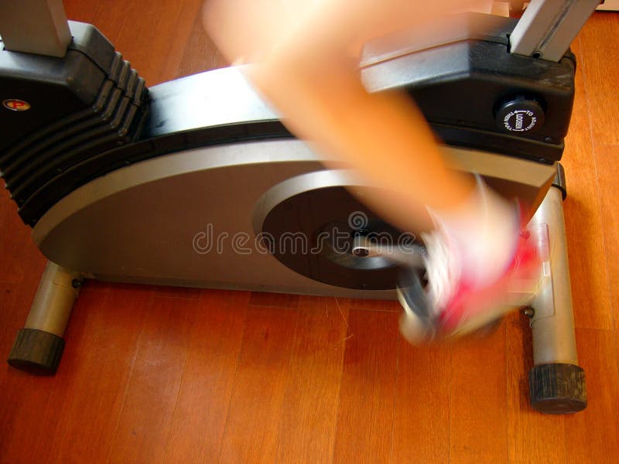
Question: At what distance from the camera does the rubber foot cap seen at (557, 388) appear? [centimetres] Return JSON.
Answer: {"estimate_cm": 146.5}

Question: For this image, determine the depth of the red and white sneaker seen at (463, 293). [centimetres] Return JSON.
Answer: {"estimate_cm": 135.0}

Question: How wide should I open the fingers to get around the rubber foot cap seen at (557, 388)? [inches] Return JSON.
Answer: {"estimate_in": 2.9}

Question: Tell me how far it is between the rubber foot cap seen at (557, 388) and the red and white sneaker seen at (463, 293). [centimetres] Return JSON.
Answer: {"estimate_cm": 24.0}

